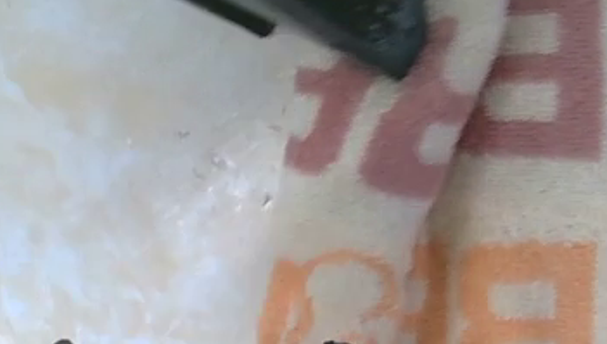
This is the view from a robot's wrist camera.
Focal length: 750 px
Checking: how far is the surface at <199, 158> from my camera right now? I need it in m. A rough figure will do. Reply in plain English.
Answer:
Looks like 0.22 meters.
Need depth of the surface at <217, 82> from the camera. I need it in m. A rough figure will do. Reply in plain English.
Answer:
The depth is 0.21 meters.
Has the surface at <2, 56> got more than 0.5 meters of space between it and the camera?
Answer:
no
